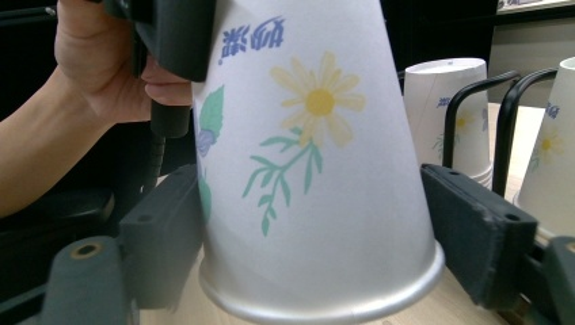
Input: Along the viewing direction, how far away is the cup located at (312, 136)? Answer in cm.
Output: The distance between the lens and the cup located at (312, 136) is 6.0 cm.
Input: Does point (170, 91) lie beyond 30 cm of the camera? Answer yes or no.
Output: No.
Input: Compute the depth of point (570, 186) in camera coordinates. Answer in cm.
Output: The camera sees point (570, 186) at a depth of 13.5 cm.
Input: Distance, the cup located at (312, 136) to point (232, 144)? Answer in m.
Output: In the real scene, the cup located at (312, 136) and point (232, 144) are separated by 0.017 m, point to point.
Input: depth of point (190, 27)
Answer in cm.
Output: Point (190, 27) lies at roughly 6.4 cm from the camera.
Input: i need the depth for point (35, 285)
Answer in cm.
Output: Point (35, 285) sits 32.0 cm from the camera.
